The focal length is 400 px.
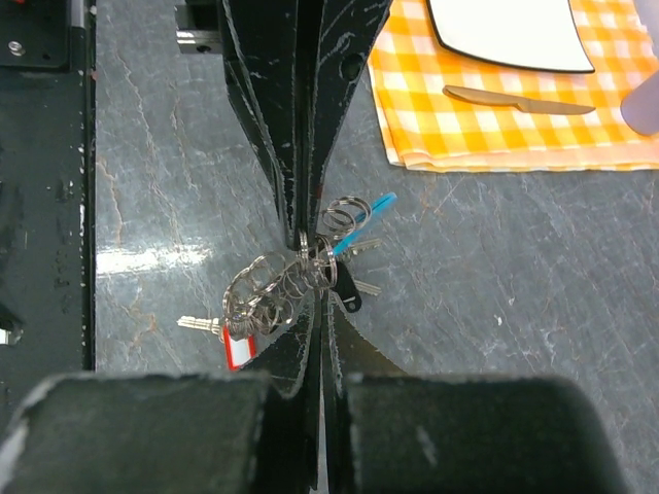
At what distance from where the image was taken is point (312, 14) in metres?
0.112

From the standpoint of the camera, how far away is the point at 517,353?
14.99 inches

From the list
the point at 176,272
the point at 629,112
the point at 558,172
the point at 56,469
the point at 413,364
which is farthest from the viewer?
the point at 629,112

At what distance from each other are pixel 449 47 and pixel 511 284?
26.5 cm

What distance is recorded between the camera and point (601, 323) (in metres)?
0.416

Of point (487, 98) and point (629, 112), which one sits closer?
point (487, 98)

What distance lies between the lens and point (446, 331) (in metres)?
0.368

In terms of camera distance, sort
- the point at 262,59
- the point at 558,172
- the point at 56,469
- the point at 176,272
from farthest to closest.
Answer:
the point at 558,172
the point at 176,272
the point at 262,59
the point at 56,469

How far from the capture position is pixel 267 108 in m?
0.131

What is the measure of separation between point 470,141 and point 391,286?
0.188 metres

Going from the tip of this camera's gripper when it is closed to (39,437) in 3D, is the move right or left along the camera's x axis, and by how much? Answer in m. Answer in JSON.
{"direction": "left", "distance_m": 0.021}

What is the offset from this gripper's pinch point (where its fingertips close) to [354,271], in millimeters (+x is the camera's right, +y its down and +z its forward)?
(26, 0, 213)

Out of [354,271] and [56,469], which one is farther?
[354,271]

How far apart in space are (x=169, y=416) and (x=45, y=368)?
31.9 centimetres

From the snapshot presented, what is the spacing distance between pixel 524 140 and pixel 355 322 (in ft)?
0.956

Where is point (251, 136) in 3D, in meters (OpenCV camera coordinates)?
(-0.033, -0.049, 0.175)

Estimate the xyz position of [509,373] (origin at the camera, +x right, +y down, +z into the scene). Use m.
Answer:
(0.169, 0.117, 0.373)

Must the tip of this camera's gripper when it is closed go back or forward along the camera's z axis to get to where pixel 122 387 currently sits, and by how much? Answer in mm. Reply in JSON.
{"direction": "back", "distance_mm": 115}

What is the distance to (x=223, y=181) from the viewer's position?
1.163 ft

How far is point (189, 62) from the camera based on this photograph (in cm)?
37.9

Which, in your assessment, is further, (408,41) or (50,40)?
(408,41)

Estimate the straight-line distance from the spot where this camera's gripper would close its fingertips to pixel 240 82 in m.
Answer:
0.092

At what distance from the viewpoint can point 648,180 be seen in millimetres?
495

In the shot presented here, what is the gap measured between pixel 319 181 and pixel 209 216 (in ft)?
0.696

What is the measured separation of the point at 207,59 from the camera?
385 millimetres

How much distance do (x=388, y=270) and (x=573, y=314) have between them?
0.675ft

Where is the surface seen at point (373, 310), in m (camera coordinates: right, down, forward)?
(0.040, 0.055, 0.356)
